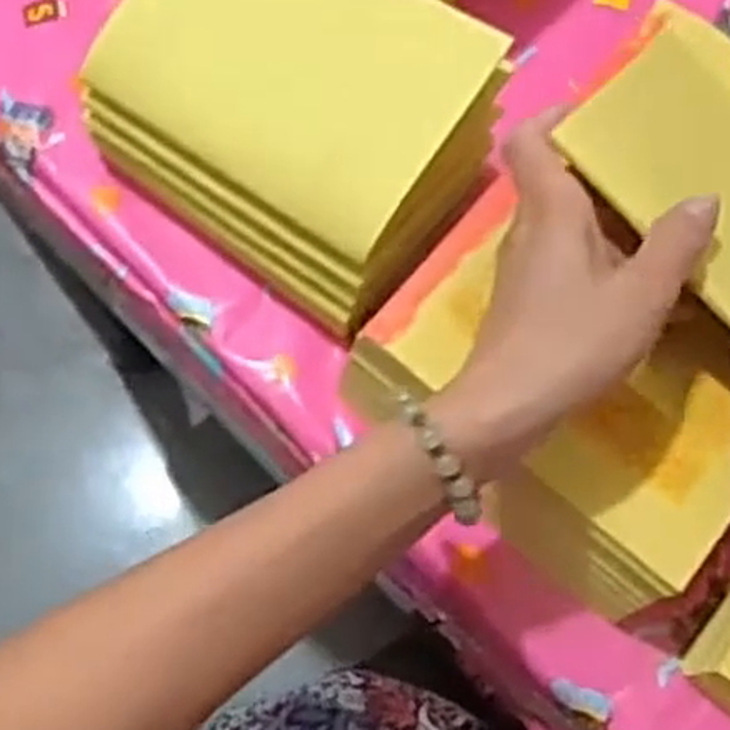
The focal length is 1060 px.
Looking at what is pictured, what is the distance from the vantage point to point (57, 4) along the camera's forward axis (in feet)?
1.828

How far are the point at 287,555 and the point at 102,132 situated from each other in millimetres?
246

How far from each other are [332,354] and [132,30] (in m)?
0.175

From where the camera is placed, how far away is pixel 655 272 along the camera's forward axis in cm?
37.9

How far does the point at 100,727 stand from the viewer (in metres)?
0.337

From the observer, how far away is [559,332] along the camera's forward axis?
36.8 centimetres

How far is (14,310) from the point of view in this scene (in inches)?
51.00

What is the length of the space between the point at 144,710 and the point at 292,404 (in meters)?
0.194

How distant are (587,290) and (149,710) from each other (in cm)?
20.2

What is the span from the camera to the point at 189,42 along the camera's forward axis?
476 mm

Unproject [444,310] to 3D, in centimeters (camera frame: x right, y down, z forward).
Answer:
(3.3, -2.4, 45.0)

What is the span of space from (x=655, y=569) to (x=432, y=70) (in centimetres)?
23.5

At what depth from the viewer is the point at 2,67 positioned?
1.808 feet

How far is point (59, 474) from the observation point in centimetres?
126.3

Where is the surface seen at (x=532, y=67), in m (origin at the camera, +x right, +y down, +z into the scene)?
(0.089, -0.160, 0.561)

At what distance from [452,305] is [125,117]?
0.175 m

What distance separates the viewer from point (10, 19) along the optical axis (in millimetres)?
557

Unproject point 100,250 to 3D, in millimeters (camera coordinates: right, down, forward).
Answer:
(-133, -58, 529)
